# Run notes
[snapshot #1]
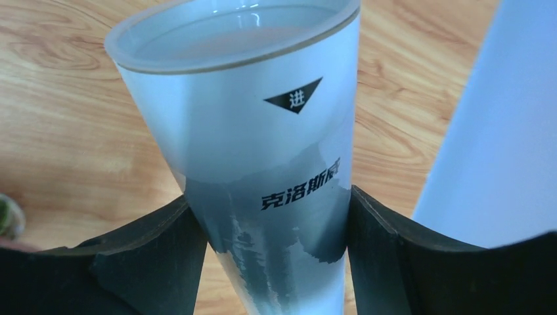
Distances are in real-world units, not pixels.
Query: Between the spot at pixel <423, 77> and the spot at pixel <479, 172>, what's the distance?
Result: Roughly 16.7cm in a straight line.
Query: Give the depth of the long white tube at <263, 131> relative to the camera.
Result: 6.7cm.
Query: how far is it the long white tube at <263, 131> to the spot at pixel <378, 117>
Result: Close to 26.9cm.
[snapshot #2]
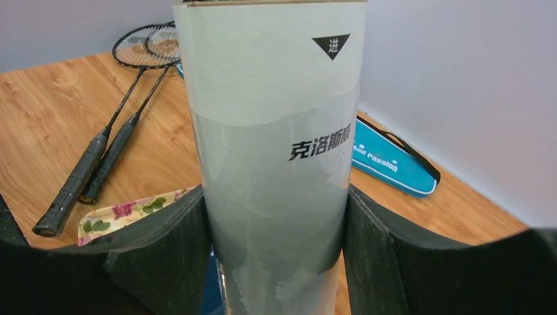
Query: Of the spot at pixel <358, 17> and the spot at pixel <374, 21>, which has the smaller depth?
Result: The spot at pixel <358, 17>, by the look of it.
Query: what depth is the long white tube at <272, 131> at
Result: The camera is 7.9cm from the long white tube at <272, 131>.
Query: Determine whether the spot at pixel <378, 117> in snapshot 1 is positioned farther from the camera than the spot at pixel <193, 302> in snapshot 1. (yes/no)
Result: yes
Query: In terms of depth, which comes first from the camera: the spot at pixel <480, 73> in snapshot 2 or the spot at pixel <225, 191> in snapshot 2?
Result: I'd say the spot at pixel <225, 191> in snapshot 2.
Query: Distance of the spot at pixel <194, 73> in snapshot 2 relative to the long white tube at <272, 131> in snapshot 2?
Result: About 2.7cm.
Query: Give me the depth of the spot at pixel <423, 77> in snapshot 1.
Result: 31.8cm from the camera.
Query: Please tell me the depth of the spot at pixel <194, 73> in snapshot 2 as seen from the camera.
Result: Depth: 7.9cm.
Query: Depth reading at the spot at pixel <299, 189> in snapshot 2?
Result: Roughly 9.0cm.
